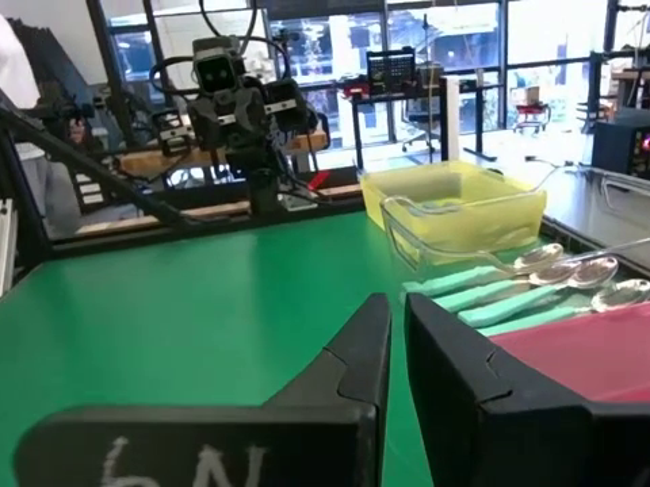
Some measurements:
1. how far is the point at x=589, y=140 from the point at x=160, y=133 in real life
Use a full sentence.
Going straight from the point at x=160, y=133 to the point at x=589, y=140 covers 13.7 ft.
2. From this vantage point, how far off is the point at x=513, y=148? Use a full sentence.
Seen from the camera, the point at x=513, y=148 lies at a depth of 12.7 ft.
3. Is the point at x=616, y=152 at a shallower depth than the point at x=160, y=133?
No
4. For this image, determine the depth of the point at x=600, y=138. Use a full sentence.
From the lens, the point at x=600, y=138 is about 10.6 ft away.
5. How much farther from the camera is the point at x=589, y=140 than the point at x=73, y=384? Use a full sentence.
The camera's distance to the point at x=589, y=140 is greater than its distance to the point at x=73, y=384 by 10.9 ft.
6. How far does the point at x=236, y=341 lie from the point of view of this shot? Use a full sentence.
The camera is separated from the point at x=236, y=341 by 1.5 ft.
